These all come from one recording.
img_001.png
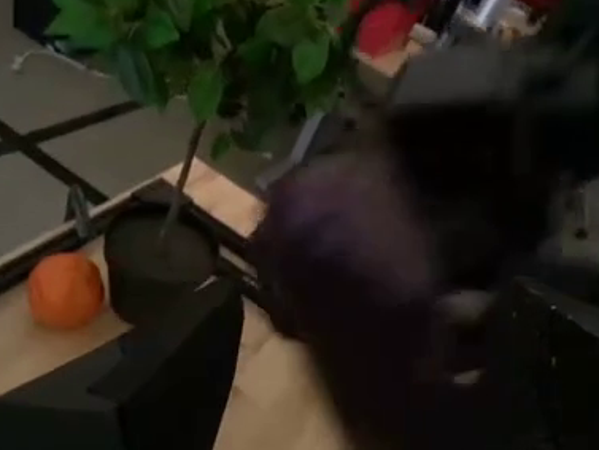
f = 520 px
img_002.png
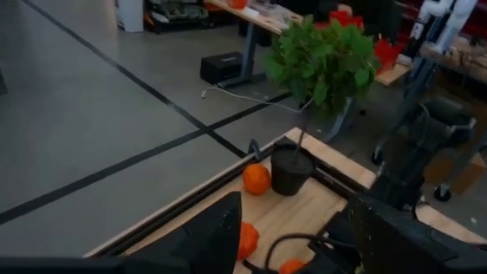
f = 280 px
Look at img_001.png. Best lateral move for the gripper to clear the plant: right.
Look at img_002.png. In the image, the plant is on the right.
